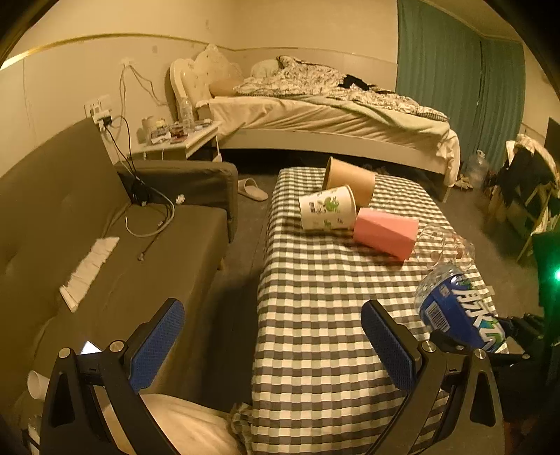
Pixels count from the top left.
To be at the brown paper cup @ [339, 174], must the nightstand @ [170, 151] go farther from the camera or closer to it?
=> closer
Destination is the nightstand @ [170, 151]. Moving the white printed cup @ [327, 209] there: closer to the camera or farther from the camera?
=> farther
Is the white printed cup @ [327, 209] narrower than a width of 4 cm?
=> nope
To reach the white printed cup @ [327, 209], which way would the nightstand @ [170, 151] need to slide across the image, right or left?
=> right
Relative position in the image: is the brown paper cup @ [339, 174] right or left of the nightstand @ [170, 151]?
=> right
